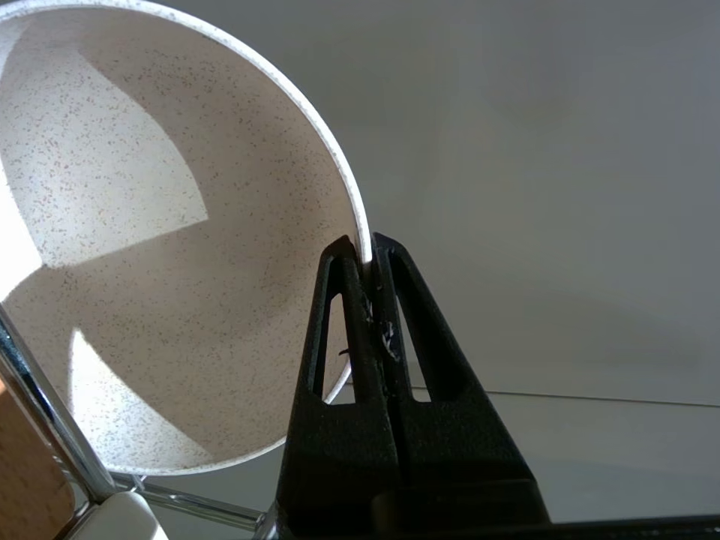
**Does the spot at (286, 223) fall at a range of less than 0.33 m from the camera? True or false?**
true

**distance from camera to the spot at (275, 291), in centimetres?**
15.3 cm

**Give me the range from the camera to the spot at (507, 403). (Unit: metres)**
0.303 m

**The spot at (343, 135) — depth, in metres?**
0.250 m

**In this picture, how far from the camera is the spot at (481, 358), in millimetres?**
291 mm

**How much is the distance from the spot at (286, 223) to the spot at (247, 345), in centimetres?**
4.4 cm

